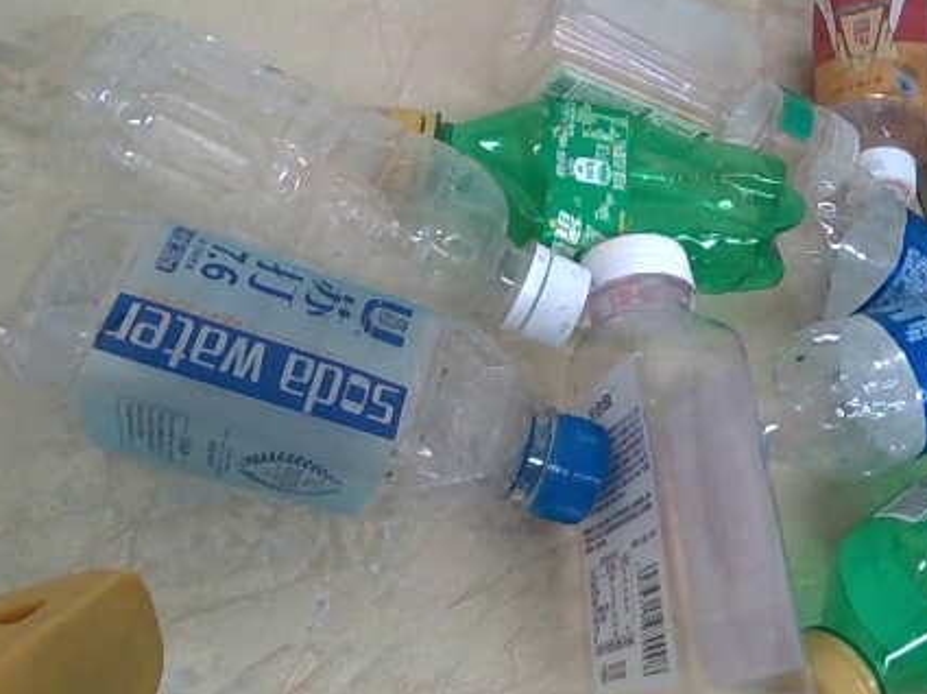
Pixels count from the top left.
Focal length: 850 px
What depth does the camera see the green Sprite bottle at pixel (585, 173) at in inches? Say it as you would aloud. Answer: Twelve inches.
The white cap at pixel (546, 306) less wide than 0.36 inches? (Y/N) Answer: N.
